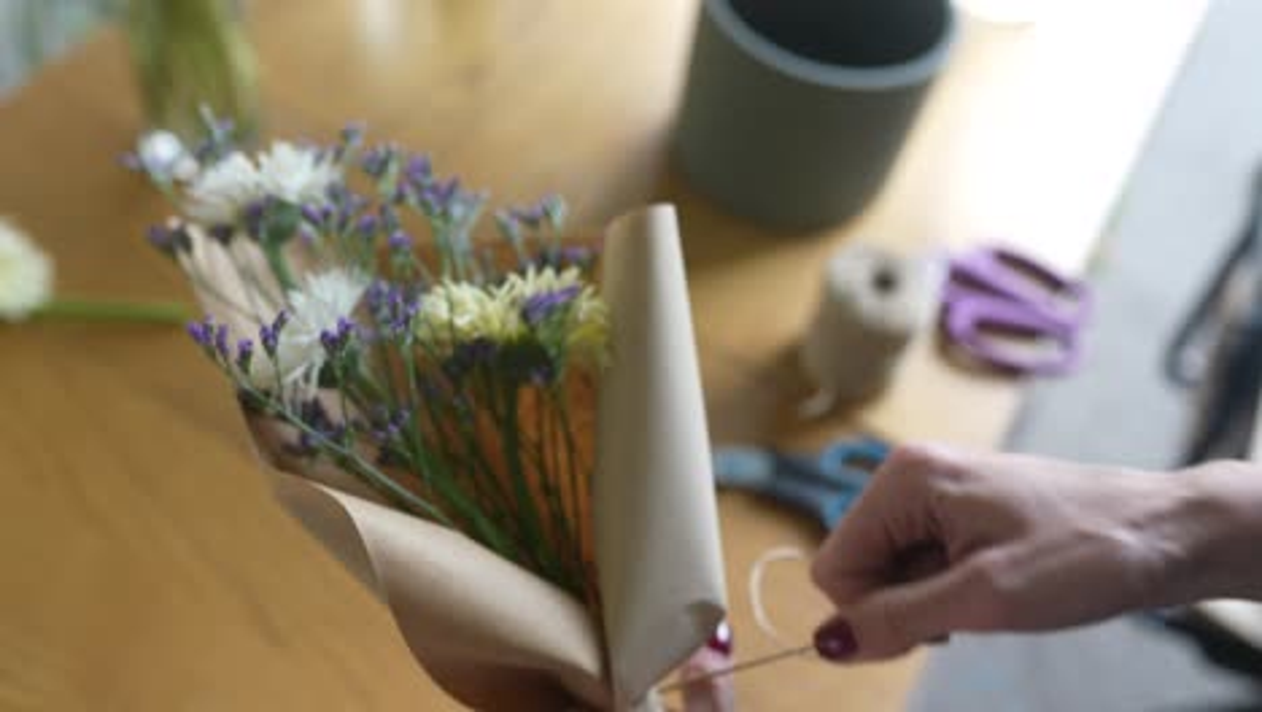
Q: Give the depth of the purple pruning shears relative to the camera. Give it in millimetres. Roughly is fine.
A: 1189 mm
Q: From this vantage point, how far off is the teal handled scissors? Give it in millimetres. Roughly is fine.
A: 1095 mm
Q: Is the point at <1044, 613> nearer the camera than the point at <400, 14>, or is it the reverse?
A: the point at <1044, 613>
